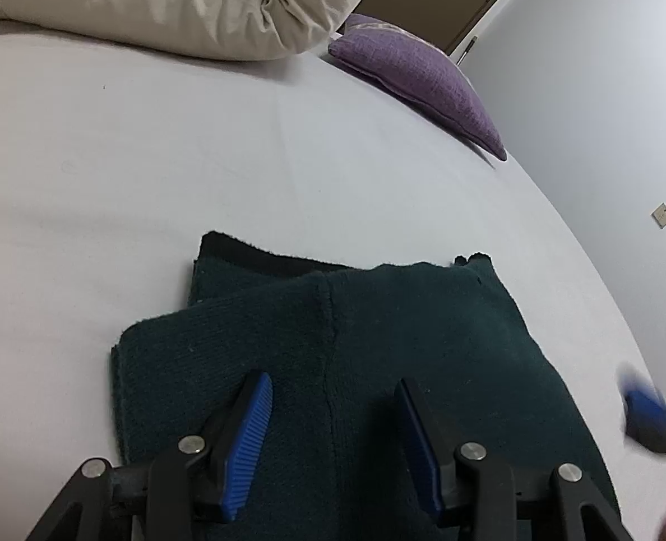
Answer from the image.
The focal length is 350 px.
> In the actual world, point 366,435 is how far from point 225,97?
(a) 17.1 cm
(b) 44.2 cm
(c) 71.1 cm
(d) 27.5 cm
d
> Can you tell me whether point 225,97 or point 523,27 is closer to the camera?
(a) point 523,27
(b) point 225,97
b
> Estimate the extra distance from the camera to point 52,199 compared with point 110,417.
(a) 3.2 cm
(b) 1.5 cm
a
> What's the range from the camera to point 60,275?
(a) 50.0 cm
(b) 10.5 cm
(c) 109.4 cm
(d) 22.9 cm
b
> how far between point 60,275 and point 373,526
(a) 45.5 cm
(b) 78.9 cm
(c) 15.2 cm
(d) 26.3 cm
c
